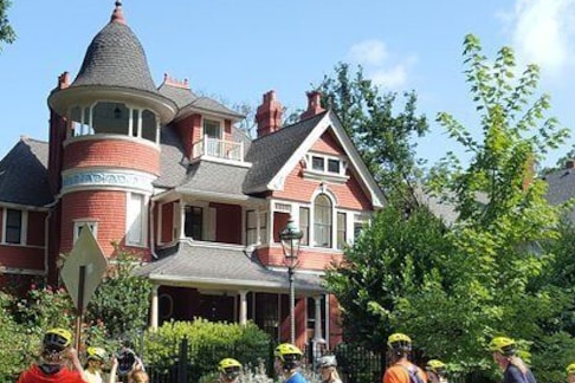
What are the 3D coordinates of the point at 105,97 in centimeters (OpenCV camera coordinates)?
(-619, -319, 2870)

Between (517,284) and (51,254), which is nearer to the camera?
(517,284)

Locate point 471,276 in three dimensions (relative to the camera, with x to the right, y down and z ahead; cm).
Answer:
(307, 142, 1401)

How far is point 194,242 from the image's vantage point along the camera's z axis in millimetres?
28841

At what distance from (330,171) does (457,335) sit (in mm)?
18798

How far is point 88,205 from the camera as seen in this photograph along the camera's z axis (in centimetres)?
2822

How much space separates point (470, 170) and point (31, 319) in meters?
9.39

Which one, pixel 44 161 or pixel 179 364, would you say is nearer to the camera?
pixel 179 364

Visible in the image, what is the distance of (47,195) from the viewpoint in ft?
106

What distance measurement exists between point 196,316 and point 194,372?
10.9 metres

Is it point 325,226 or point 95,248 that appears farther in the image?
point 325,226

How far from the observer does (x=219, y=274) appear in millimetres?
27724

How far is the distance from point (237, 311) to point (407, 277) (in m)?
14.2

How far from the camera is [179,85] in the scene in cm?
3741

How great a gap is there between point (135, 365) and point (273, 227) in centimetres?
2216

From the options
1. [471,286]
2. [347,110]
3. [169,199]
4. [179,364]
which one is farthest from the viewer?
[347,110]

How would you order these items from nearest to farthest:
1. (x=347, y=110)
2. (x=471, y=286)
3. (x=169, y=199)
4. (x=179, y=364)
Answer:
1. (x=471, y=286)
2. (x=179, y=364)
3. (x=169, y=199)
4. (x=347, y=110)

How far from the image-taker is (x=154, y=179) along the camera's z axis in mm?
29529

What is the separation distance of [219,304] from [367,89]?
17.4 m

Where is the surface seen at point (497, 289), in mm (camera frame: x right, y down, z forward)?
(3555, 1656, 14188)

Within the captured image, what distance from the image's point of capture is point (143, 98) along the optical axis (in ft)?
94.8

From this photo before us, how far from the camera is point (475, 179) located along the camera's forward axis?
47.8 ft

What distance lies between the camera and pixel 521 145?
14.4m
